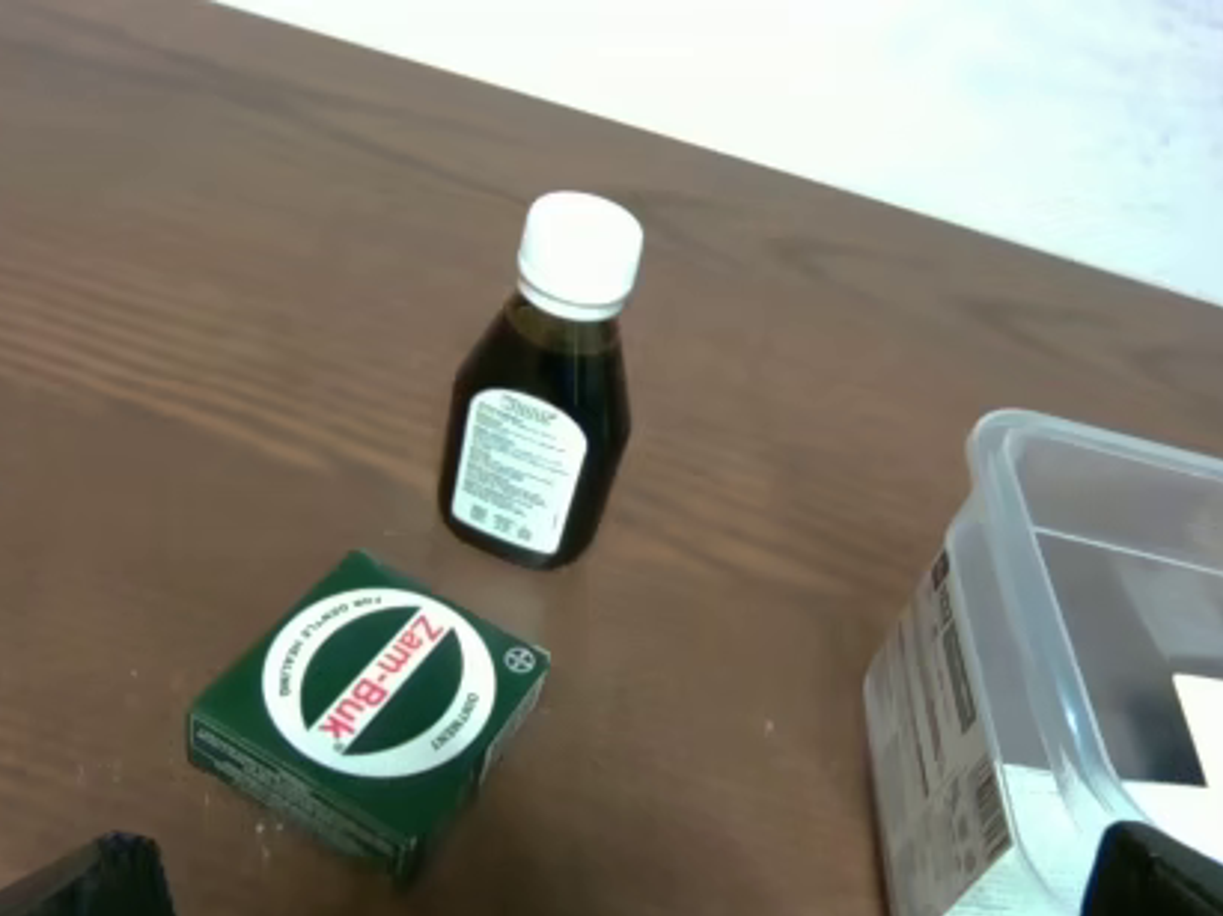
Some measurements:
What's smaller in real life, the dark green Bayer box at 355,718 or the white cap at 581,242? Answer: The white cap
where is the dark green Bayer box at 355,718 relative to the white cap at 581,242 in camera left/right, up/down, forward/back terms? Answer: 53 millimeters left / 117 millimeters down / 12 millimeters back
